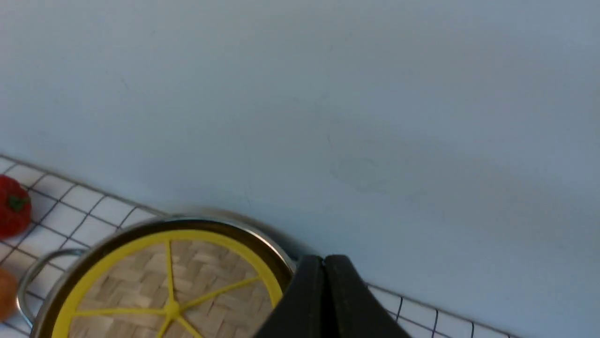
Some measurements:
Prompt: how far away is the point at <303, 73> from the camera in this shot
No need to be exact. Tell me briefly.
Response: Looking through the camera, the point at <303, 73> is about 32 cm away.

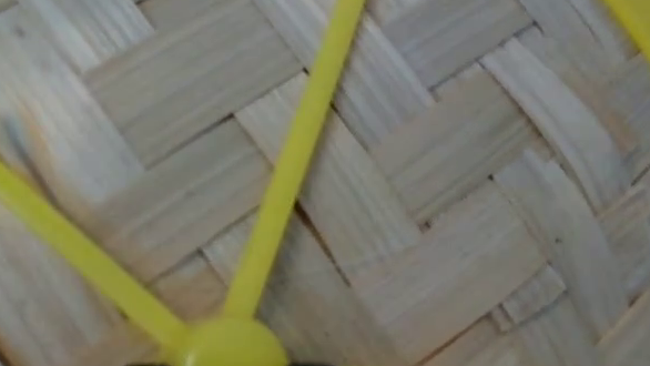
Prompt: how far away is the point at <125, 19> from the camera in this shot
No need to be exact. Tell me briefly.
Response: Looking through the camera, the point at <125, 19> is about 14 cm away.

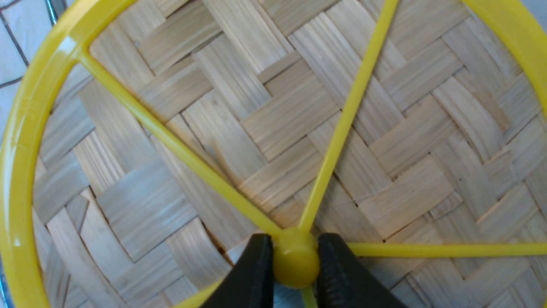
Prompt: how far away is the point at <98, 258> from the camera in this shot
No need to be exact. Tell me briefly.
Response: Looking through the camera, the point at <98, 258> is about 12 cm away.

